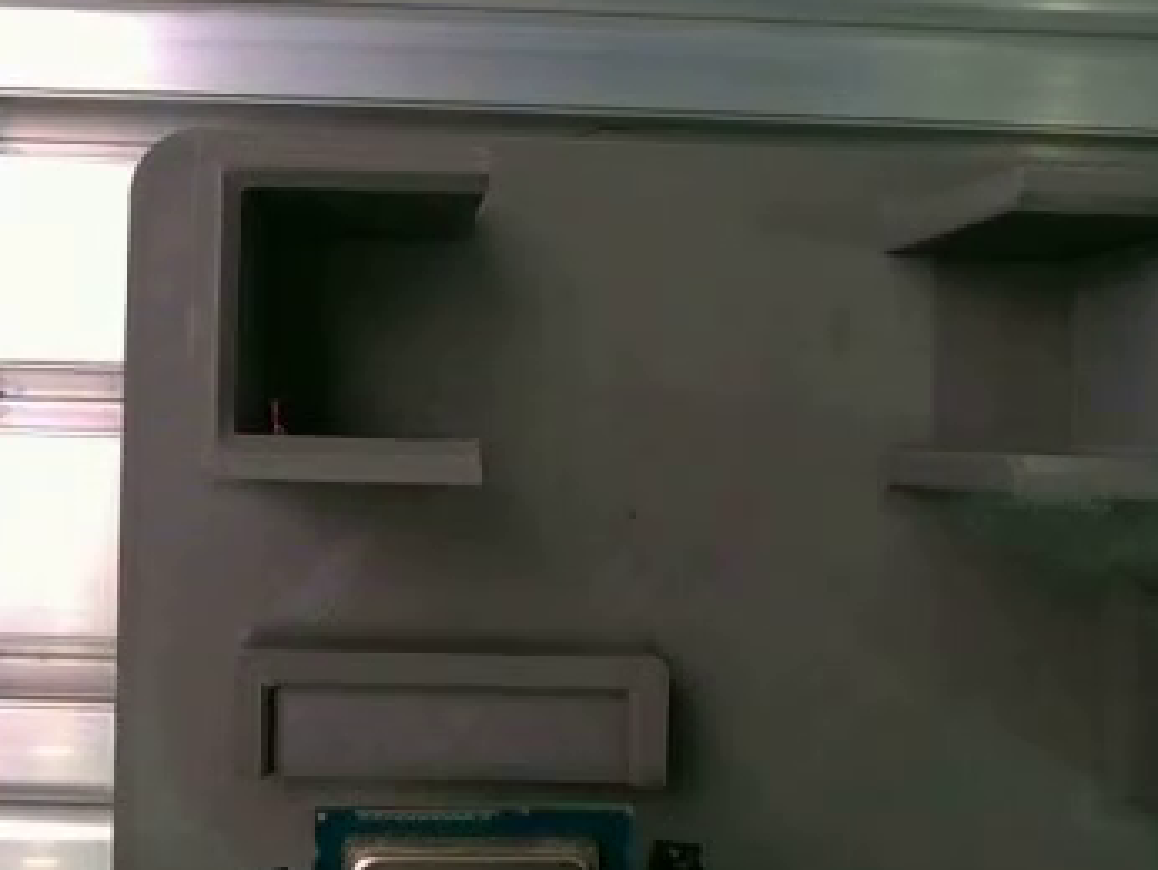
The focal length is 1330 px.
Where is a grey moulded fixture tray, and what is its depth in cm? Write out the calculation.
Location: (1112, 302)
Edge pixels: (1091, 165), (1091, 496)
Apparent size = 496 − 165 = 331 px
True size ≈ 4.0 cm
Distance from the camera = focal length × true size / apparent size = 1330 × 4.0 / 331 = 16.1 cm
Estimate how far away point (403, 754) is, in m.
0.179
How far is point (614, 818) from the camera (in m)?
0.160
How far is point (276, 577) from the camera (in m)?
0.188
